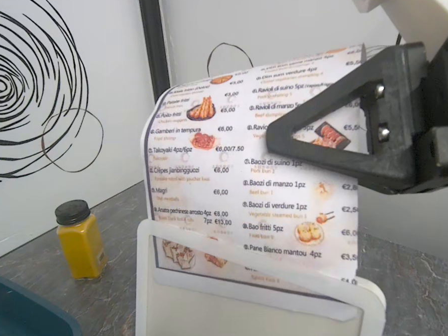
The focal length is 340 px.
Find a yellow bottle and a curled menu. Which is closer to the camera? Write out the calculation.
Yellow bottle: at (78, 232), depth ~ 46.0 cm
Curled menu: at (265, 203), depth ~ 19.5 cm
Comparison: 19.5 < 46.0
Answer: curled menu
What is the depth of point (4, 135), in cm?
56.1
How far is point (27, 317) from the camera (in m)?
0.382
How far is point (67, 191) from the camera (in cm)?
66.4
